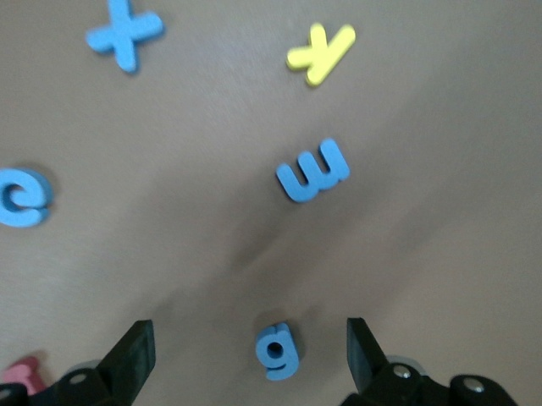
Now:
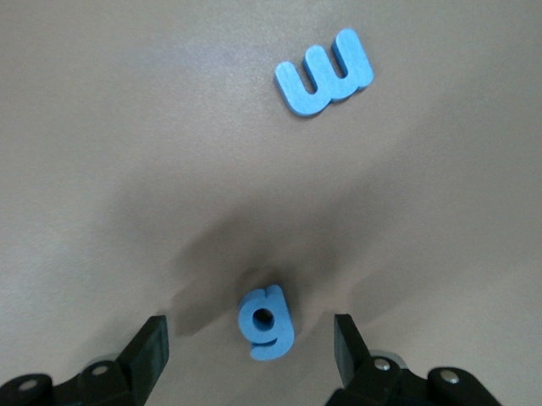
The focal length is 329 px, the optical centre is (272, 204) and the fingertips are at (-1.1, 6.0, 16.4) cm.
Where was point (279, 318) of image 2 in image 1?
[286, 348]
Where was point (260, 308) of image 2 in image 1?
[272, 341]
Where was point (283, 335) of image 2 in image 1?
[290, 361]
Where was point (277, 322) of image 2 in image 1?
[285, 351]
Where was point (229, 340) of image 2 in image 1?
[249, 366]
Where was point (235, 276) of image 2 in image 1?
[252, 317]
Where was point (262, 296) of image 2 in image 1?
[273, 332]
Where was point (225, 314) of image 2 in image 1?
[245, 347]
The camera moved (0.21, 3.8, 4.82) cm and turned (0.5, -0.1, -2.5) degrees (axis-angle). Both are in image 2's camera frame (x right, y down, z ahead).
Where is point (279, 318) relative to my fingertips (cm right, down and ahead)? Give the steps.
Same point in image 1: (286, 348)
Lens distortion: small
Without the rotation = (286, 348) rotated by (-0.5, 0.1, 2.5) degrees = (280, 352)
Parallax in y = 352 - 318 = 34 px
Pixels from centre = 352 - 204 = 148 px
Depth = (focal length * move down - pixels from centre * move ahead) / parallax = (329 * 3.8 - 148 * 4.82) / 34 = (1250.2 - 713.36) / 34 = 536.84 / 34 = 15.8 cm
Right of the camera = (x - centre x) * depth / focal length = (279 - 272) * 15.8 / 329 = 0.3 cm
Down from the camera = (y - centre y) * depth / focal length = (318 - 204) * 15.8 / 329 = 5.5 cm
Offset = (right, down, depth) - fingertips = (0.3, 5.5, 15.8) - (-1.1, 6.0, 16.4) = (1.4, -0.5, -0.6) cm
Would the fingertips close on that exact spot? yes
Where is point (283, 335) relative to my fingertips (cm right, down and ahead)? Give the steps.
Same point in image 1: (290, 361)
Lens distortion: small
Without the rotation = (290, 361) rotated by (-0.5, 0.1, 2.5) degrees = (284, 365)
Parallax in y = 365 - 335 = 30 px
Pixels from centre = 365 - 204 = 161 px
Depth = (focal length * move down - pixels from centre * move ahead) / parallax = (329 * 3.8 - 161 * 4.82) / 30 = (1250.2 - 776.02) / 30 = 474.18 / 30 = 15.8 cm
Right of the camera = (x - centre x) * depth / focal length = (283 - 272) * 15.8 / 329 = 0.5 cm
Down from the camera = (y - centre y) * depth / focal length = (335 - 204) * 15.8 / 329 = 6.3 cm
Offset = (right, down, depth) - fingertips = (0.5, 6.3, 15.8) - (-1.1, 6.0, 16.4) = (1.6, 0.3, -0.6) cm
Would the fingertips close on that exact spot? yes
